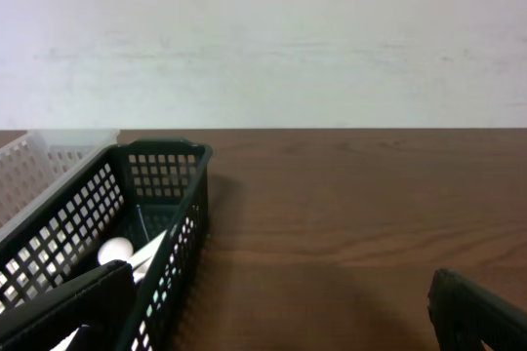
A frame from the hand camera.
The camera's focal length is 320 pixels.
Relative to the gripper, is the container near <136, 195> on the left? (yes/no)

Yes

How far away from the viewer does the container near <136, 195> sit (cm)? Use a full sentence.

The depth at the container near <136, 195> is 39.8 centimeters.

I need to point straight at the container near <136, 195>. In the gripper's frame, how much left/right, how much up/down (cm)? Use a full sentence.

The sideways and vertical offset from the gripper's axis to the container near <136, 195> is 18.2 centimeters left and 11.8 centimeters down.

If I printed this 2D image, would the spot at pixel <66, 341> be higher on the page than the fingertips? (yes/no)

No.

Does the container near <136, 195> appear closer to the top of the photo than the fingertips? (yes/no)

Yes.

